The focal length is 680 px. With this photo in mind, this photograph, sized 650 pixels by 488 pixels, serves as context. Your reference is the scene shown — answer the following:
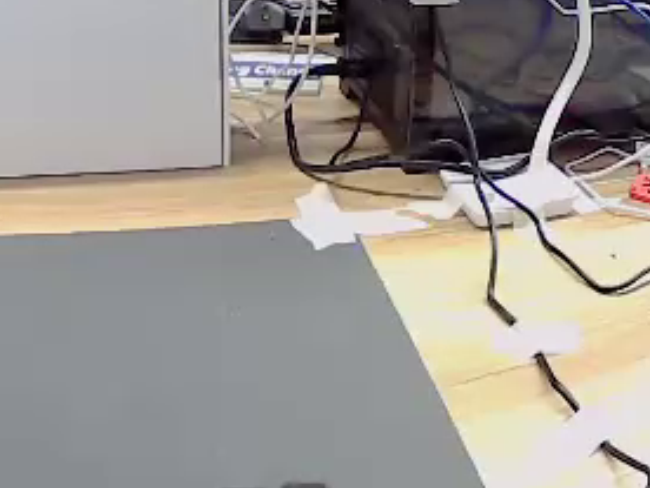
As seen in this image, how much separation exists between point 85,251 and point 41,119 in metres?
0.132

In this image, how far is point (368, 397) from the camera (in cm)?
32.8

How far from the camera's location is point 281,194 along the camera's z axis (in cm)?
51.0

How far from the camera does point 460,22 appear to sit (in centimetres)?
49.0

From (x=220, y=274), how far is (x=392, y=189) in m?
0.167

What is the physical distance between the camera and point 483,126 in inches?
21.60

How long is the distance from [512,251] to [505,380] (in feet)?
0.436

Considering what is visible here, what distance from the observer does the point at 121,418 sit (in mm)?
305

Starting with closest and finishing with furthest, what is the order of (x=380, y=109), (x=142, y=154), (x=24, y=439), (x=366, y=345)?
(x=24, y=439)
(x=366, y=345)
(x=142, y=154)
(x=380, y=109)

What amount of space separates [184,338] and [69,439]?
10.0 centimetres

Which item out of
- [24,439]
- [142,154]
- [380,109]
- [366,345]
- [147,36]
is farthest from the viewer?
[380,109]

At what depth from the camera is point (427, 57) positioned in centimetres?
50.1

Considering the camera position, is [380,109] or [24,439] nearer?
[24,439]

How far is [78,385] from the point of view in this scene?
320 millimetres

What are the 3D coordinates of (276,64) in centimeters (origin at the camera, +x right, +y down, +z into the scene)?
(-5.4, -20.3, 74.7)

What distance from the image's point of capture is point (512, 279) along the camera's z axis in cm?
41.6

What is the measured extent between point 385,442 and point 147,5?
0.348 meters

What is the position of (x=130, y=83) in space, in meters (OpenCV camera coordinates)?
(-0.147, -0.120, 0.486)

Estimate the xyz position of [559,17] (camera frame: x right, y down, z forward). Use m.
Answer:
(0.205, -0.183, 0.508)

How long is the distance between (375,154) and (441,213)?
0.104 meters

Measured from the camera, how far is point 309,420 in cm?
31.4

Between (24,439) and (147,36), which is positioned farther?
(147,36)

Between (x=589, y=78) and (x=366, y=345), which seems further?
(x=589, y=78)
